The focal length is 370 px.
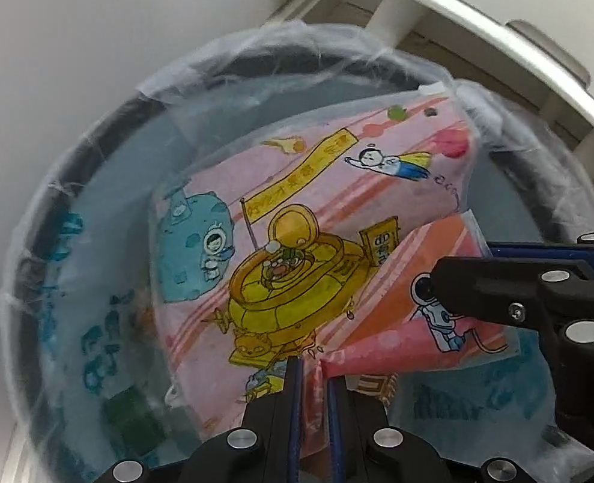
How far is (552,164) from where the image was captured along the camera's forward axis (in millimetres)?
138

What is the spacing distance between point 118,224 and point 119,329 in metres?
0.05

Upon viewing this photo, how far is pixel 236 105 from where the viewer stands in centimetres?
16.9

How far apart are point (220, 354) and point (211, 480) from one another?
7.9 cm

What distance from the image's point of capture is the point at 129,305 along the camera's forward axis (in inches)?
6.46

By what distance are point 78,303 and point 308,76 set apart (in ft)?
0.49

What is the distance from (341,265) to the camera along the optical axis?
0.455ft

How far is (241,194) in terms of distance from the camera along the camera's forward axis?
0.507 ft

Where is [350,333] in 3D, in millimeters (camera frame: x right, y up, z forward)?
(18, -31, 123)

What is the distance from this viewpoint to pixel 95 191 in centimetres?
15.4

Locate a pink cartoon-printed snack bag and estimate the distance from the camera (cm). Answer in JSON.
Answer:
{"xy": [317, 256], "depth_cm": 14.0}

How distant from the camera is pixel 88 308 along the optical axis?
15.0 centimetres

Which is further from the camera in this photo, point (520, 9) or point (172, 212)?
point (520, 9)

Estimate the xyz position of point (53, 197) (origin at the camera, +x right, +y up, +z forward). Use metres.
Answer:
(-0.107, 0.022, 0.137)

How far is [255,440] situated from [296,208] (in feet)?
0.30

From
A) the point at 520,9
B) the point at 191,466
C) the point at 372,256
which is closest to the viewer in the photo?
the point at 191,466

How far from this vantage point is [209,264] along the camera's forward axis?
0.15m

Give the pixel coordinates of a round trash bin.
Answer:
[40,256]

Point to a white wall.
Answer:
[17, 33]
